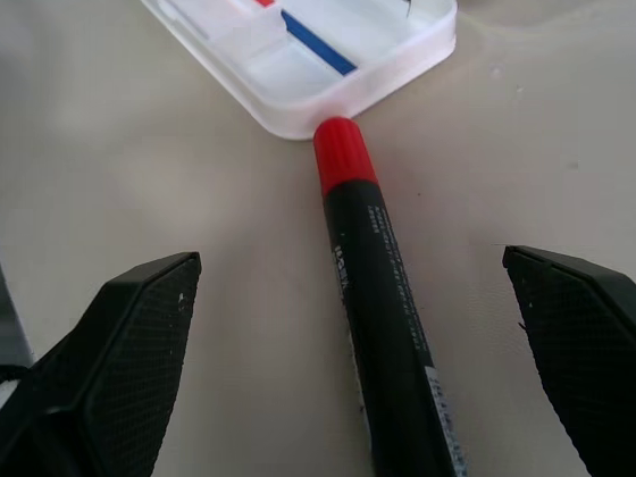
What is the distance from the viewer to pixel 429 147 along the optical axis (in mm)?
153

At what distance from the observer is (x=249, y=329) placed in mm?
129

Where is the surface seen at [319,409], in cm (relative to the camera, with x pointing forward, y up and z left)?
(11.5, -4.4, 0.0)

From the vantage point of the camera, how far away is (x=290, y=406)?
116mm

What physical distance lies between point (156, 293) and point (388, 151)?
0.339ft

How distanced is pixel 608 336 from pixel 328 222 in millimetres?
76

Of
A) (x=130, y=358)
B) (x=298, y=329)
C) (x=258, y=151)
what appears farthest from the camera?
(x=258, y=151)

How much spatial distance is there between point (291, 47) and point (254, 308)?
11.6 centimetres

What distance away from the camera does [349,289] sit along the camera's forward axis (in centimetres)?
11.4

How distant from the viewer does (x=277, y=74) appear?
7.14 inches

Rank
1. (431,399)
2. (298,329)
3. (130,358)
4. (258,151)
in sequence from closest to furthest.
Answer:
(130,358)
(431,399)
(298,329)
(258,151)

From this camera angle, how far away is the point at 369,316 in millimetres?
108

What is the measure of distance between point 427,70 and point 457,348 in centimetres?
10.8

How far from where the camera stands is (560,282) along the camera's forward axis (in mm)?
79

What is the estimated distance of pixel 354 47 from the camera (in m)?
0.178

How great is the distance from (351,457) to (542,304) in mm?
57

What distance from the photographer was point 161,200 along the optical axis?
0.553ft

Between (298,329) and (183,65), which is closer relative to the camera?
(298,329)

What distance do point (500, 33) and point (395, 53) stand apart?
0.052m

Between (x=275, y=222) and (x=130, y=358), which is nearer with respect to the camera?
(x=130, y=358)

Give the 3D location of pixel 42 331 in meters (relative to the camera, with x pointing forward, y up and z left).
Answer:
(0.146, -0.030, 0.090)

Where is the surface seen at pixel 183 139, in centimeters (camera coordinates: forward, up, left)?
(18.3, 4.1, 5.5)

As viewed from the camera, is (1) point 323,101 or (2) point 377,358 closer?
(2) point 377,358
